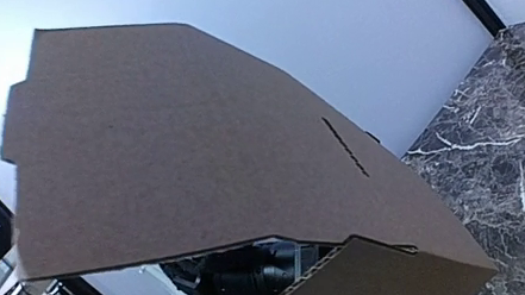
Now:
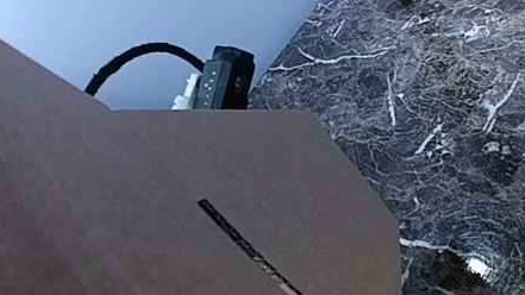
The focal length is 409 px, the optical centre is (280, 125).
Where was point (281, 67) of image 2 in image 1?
[419, 151]
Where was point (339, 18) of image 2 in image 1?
[476, 105]
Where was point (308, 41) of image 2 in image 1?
[446, 126]
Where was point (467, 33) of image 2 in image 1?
out of view
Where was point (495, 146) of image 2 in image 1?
out of view
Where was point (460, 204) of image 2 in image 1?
out of view
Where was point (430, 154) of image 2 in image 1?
out of view
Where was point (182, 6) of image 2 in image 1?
[328, 87]
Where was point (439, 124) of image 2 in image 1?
out of view
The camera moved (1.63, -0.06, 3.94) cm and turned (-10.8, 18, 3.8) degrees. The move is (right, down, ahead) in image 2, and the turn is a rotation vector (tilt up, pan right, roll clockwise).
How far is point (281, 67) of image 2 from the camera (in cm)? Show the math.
Same point in image 1: (419, 151)
Lens distortion: too large to triangulate
Estimated depth ≈ 71.2 cm
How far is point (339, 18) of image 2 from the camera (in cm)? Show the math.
Same point in image 1: (476, 105)
Lens distortion: too large to triangulate
Estimated depth ≈ 66.7 cm
